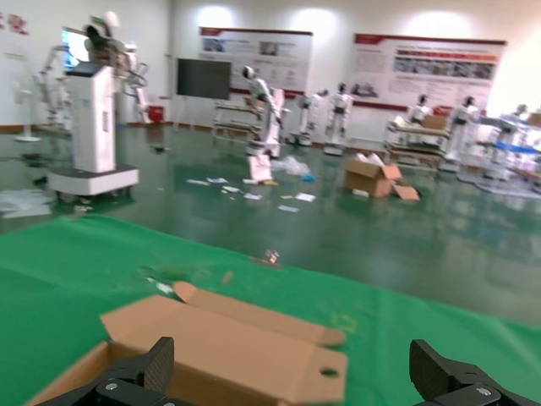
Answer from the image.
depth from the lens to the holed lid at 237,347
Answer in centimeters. 45 cm.
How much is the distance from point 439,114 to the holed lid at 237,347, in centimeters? 653 cm.
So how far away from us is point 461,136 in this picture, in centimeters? 549 cm.
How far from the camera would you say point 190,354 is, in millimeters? 399 mm.
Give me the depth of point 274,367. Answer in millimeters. 412 mm.
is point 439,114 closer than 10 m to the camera Yes.
